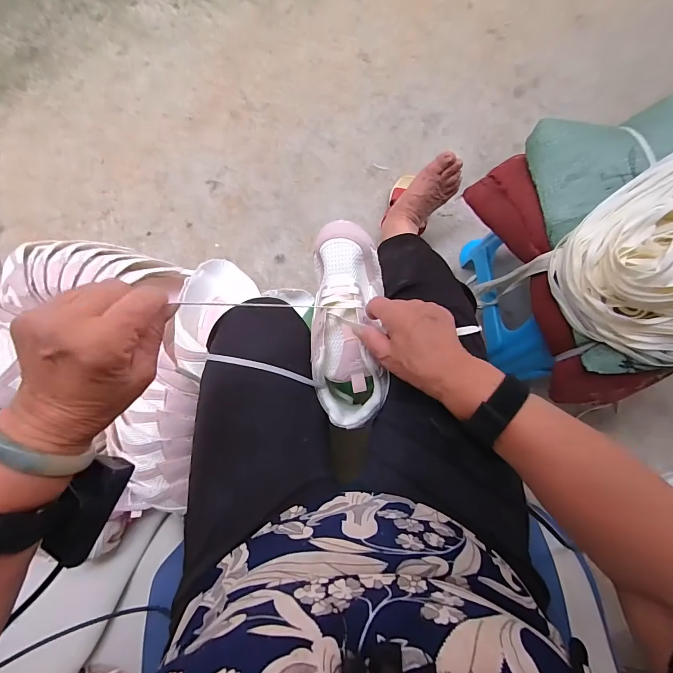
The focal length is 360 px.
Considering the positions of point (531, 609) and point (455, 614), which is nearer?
point (455, 614)

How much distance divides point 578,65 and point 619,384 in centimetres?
78.5

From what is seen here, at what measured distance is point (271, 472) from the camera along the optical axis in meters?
0.361

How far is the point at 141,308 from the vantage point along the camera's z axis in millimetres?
222

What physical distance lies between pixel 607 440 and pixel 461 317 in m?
0.180

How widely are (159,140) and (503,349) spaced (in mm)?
910

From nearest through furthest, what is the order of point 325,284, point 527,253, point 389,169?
point 325,284
point 527,253
point 389,169

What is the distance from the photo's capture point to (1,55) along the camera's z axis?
3.035 ft

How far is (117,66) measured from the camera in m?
0.898

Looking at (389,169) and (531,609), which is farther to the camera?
(389,169)

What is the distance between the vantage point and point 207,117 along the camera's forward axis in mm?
871

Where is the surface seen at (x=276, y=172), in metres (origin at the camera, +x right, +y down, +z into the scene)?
(-0.139, -0.381, 0.837)

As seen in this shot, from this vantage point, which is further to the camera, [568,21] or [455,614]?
[568,21]

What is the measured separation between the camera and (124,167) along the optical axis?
34.00 inches

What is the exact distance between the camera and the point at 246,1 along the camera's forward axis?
3.045 ft

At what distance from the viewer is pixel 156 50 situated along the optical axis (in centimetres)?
90.1

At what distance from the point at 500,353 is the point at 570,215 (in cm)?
27.8

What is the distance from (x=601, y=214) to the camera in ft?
1.428

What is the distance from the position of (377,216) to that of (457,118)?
32.4 cm

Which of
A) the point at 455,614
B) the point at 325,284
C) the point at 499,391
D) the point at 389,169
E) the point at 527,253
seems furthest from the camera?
the point at 389,169

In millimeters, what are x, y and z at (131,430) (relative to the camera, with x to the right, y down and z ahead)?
(-282, 129, 495)

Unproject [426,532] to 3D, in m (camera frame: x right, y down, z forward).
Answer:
(0.076, 0.165, 0.304)

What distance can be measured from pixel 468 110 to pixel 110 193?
34.22 inches
